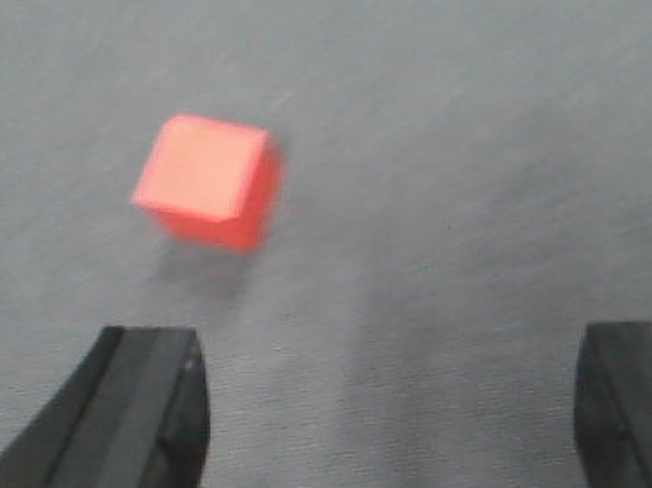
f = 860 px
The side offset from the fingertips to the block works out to 2 in left.
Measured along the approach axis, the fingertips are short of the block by 7 in.
